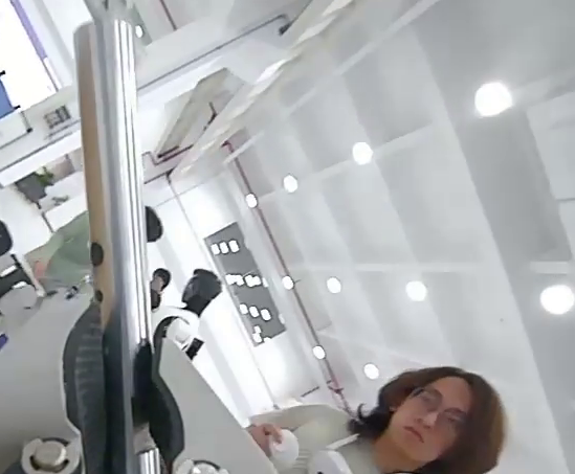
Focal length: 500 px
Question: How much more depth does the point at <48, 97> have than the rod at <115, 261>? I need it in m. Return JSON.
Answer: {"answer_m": 5.71}

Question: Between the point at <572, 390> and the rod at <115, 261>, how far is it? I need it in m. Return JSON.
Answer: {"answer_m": 5.71}

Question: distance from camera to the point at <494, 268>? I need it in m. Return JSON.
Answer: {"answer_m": 5.14}

